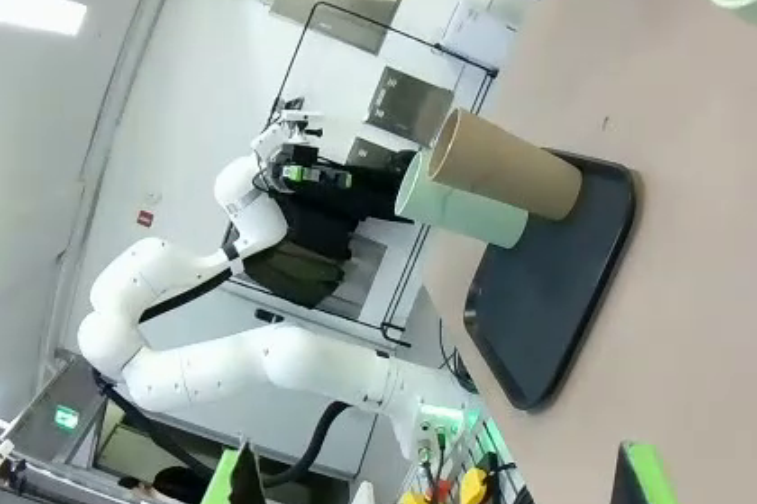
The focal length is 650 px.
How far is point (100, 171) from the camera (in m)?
4.155
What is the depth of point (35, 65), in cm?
268.6
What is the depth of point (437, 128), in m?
4.450
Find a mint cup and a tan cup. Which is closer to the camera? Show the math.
Mint cup: pixel (476, 216), depth: about 80.4 cm
Tan cup: pixel (476, 157), depth: about 65.4 cm
Compare the depths: 65.4 < 80.4
Closer to the camera: tan cup
